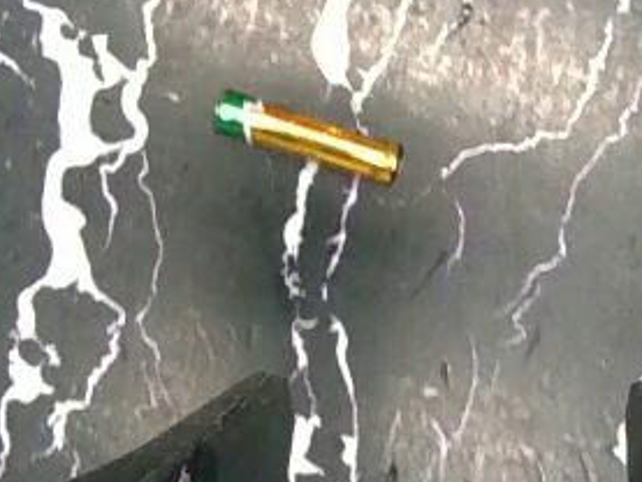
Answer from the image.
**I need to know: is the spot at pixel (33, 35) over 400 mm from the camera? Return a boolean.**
false

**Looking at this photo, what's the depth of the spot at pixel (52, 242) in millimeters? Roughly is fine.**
246 mm

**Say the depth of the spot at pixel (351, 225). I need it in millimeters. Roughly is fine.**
245 mm

